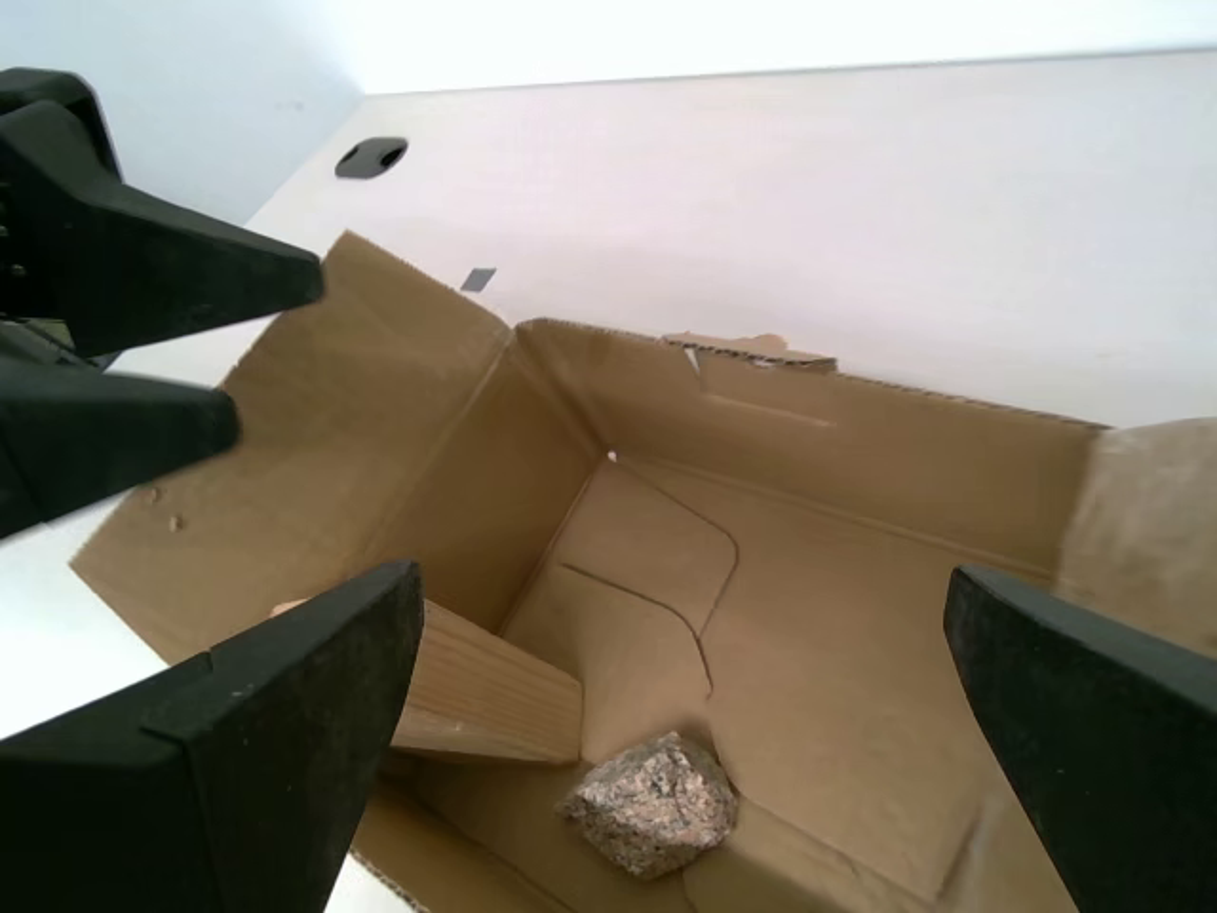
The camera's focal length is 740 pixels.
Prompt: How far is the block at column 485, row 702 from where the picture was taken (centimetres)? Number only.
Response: 25.8

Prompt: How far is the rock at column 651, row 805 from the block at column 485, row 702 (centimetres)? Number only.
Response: 7.2

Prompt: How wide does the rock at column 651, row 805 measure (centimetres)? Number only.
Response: 5.8

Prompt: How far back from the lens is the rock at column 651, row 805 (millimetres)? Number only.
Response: 270

